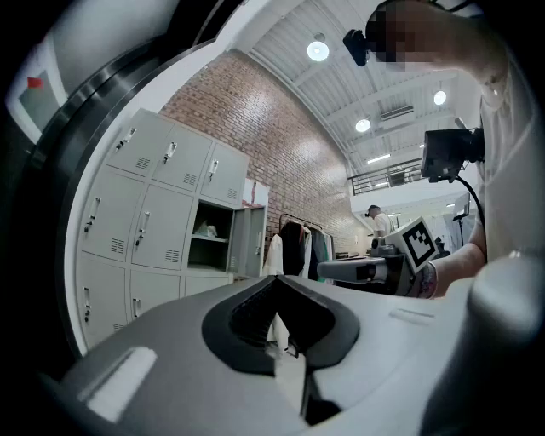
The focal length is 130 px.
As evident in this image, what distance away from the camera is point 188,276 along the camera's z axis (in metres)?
0.593

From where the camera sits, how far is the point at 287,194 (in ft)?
6.374

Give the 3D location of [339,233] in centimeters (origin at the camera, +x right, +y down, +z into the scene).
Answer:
(178.8, 47.4, 321.8)

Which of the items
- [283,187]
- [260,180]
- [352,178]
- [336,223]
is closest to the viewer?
[260,180]

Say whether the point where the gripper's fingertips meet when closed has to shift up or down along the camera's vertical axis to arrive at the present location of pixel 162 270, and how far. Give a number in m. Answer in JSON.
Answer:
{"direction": "down", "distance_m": 0.224}

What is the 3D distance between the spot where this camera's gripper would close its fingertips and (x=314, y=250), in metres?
1.396

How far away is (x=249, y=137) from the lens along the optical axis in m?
1.575

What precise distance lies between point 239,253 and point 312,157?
9.092ft

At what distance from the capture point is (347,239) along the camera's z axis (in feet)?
12.079

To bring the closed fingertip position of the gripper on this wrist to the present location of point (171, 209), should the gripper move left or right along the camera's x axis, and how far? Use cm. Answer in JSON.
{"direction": "left", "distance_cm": 55.7}

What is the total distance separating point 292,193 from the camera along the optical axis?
6.683ft

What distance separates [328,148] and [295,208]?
9.925 ft

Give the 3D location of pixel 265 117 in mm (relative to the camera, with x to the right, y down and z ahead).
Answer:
(-129, -1685, 1862)

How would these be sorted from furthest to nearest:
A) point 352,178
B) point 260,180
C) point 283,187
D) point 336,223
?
1. point 352,178
2. point 336,223
3. point 283,187
4. point 260,180

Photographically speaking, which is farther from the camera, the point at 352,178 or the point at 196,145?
the point at 352,178

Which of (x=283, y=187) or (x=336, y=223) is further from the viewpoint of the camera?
(x=336, y=223)

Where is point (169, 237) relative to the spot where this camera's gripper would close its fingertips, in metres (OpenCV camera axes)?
(-0.550, 0.057, 0.457)

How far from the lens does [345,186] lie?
14.165ft

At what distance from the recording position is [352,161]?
5111 mm

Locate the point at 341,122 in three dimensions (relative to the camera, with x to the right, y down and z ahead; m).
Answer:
(2.585, -3.576, 3.898)

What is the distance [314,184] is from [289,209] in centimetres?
107.5

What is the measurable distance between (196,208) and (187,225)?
0.365 ft

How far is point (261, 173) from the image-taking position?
1650mm

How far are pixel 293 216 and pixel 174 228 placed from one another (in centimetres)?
159.7

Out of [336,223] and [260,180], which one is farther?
[336,223]

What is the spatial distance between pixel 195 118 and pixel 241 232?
1377 mm

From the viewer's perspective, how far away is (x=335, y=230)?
9.946 ft
